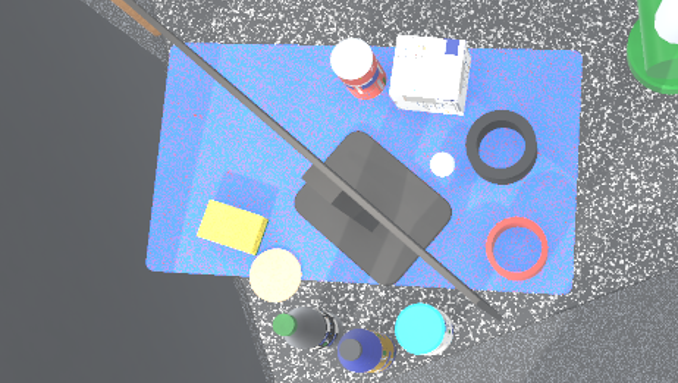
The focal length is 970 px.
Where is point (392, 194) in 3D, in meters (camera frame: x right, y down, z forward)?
(0.086, 0.005, 1.545)

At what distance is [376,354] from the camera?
138.0 centimetres

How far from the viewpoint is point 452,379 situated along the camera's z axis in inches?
92.25

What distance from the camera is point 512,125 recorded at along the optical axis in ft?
4.916

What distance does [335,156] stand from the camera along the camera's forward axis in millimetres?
1579

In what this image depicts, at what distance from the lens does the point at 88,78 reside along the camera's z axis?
2.105 meters

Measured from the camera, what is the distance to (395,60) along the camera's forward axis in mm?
1500

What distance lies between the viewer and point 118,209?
1976 millimetres

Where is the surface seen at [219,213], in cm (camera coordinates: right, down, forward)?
(-19.0, 3.6, 158.1)

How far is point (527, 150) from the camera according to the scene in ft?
4.819

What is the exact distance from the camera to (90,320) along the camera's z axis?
1669 millimetres
